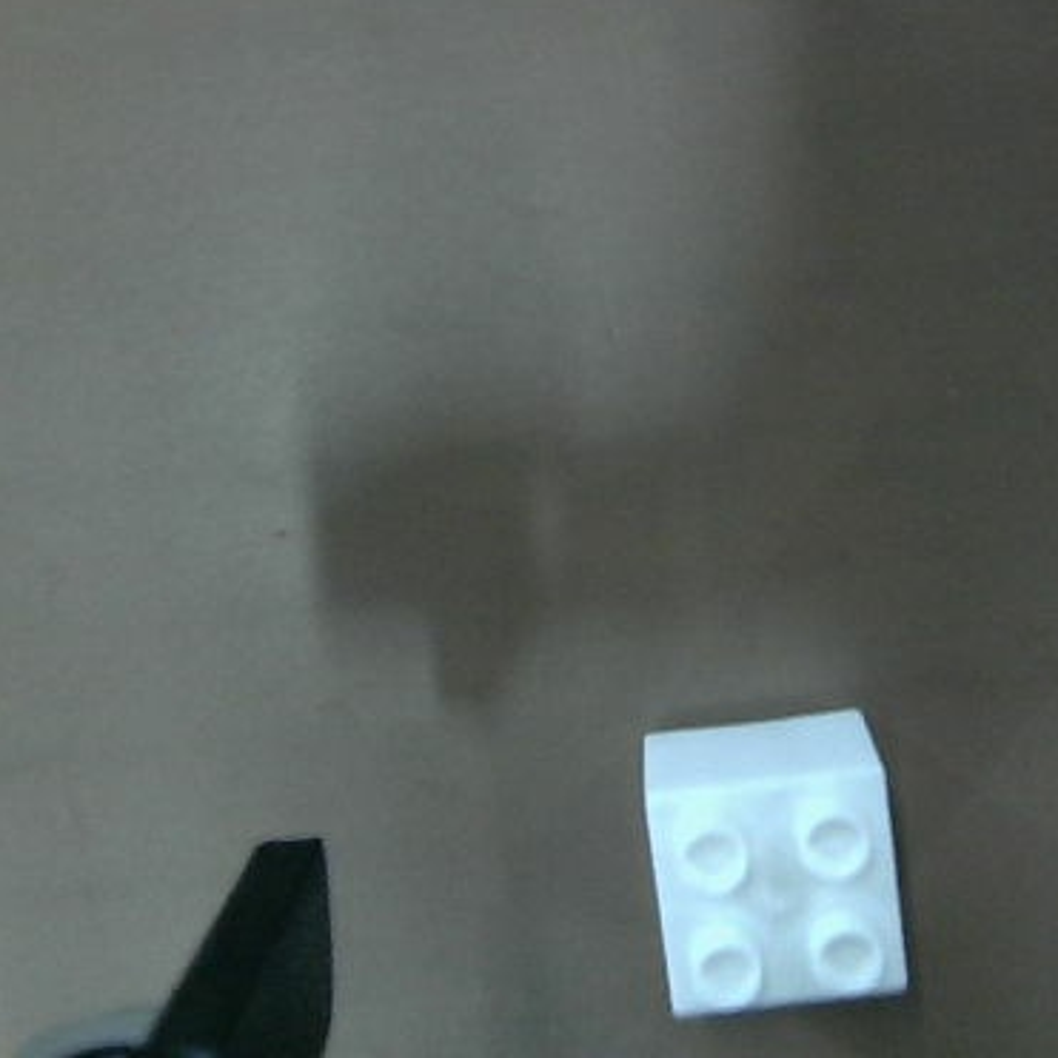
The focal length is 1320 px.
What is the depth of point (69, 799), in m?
0.194
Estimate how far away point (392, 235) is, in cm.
18.1
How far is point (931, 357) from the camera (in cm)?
18.2
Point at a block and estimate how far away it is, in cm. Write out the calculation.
Position in the image: (771, 831)
Opposite edges: (654, 878), (894, 849)
Size in the image = sqrt((894 - 654)**2 + (878 - 849)**2) = 242 px
Actual size ~ 3.1 cm
Depth = focal length * actual size / size in the image = 1320 * 3.1 / 242 = 16.9 cm
